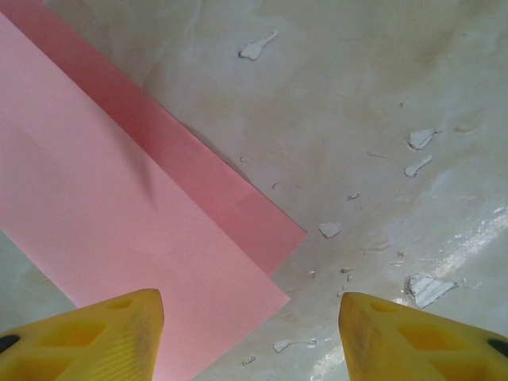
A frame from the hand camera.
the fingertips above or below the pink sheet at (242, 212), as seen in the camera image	below
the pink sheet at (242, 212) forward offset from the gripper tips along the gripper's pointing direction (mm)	46
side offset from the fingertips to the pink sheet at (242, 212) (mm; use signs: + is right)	-4
